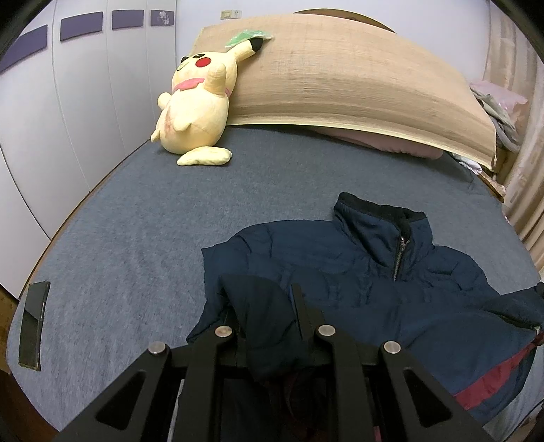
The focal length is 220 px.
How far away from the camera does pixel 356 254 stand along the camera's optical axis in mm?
286

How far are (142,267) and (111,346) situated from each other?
120mm

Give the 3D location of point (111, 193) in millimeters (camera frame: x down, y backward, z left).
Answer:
(-64, -362, 342)

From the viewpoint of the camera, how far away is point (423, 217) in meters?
0.304

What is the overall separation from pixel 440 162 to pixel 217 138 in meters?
0.874

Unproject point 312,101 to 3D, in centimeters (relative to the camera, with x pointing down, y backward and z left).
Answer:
(-33.1, -51.7, -11.0)

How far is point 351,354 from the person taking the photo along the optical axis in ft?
0.202

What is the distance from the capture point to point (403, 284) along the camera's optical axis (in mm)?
237

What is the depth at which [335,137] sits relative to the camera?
623 mm

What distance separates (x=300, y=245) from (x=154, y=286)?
0.203 meters

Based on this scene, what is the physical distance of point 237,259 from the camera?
0.253 m

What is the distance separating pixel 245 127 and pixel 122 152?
108.9cm

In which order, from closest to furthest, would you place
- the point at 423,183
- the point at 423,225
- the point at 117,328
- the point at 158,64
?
the point at 117,328 → the point at 423,225 → the point at 423,183 → the point at 158,64

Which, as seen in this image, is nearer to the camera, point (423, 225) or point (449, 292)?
point (449, 292)

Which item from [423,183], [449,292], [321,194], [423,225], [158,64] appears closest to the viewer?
[449,292]

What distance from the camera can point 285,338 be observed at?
2.98 inches

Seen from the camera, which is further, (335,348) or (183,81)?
(183,81)

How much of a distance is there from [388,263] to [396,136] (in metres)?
0.451

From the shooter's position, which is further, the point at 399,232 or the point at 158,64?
the point at 158,64

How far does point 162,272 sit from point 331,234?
0.798 ft

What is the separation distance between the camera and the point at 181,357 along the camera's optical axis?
0.212 feet

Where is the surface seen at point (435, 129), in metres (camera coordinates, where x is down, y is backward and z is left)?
(-0.285, -0.462, -0.488)

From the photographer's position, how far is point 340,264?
27.2 cm
